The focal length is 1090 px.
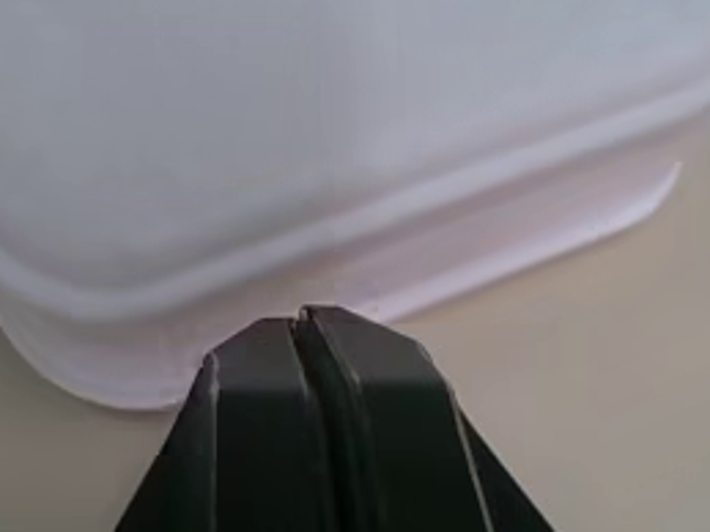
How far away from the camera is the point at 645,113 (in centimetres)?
10.8

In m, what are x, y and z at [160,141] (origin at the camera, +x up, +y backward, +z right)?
(0.011, -0.098, -0.018)

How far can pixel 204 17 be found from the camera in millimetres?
106

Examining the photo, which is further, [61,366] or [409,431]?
[61,366]

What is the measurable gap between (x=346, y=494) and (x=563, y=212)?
0.065 meters

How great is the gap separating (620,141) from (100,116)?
0.050 meters

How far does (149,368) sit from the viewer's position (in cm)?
10.0

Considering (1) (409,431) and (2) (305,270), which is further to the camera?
(2) (305,270)

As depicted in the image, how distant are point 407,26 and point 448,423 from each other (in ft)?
0.167

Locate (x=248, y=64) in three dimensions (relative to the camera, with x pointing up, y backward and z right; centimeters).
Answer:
(1.9, -10.3, -1.0)

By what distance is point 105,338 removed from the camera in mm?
94

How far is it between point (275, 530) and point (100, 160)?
0.151 ft

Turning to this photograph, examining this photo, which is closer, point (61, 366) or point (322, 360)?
point (322, 360)

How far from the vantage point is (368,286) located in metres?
0.108

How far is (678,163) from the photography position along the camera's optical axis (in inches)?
5.14

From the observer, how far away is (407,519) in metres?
0.063

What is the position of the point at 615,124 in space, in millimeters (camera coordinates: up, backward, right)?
(14, -107, 25)

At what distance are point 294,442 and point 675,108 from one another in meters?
0.059

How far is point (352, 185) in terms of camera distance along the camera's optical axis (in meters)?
0.099

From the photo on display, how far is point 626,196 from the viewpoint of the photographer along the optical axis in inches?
4.96

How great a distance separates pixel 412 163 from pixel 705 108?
3.1 cm
